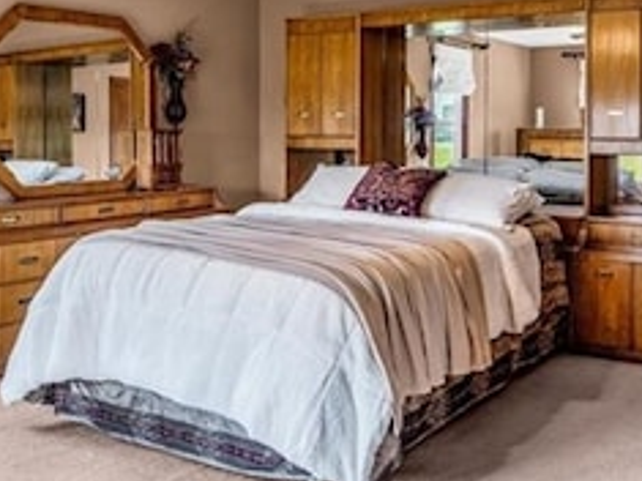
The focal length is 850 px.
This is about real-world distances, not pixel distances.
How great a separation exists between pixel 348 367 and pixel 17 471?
136 centimetres

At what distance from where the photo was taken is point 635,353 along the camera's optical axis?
15.0 feet

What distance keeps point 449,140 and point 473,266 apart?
2045 mm

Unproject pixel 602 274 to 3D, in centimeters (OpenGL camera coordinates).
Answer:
(159, -19, -467)

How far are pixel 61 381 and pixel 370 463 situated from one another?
1530mm

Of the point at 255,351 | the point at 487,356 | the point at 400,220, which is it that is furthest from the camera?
the point at 400,220

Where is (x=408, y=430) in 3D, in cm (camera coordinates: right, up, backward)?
(36, -73, -343)

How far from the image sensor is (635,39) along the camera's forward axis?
4.52 meters

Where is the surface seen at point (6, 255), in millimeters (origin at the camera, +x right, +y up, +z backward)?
(-1580, -46, -4740)

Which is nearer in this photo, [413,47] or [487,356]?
[487,356]

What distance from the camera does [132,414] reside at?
374 cm

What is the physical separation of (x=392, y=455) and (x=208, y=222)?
1.84 metres

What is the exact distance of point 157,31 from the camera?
5954 millimetres

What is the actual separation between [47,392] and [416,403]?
65.8 inches

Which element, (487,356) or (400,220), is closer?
(487,356)

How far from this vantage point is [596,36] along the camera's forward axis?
4.66m

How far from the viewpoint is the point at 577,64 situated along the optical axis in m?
5.08

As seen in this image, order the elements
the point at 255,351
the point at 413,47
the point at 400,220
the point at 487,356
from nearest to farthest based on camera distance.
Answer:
the point at 255,351, the point at 487,356, the point at 400,220, the point at 413,47

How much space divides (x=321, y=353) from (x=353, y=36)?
125 inches

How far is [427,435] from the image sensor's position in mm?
3582

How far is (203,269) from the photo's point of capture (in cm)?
351

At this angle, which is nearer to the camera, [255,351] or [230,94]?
[255,351]

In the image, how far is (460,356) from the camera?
11.9 ft
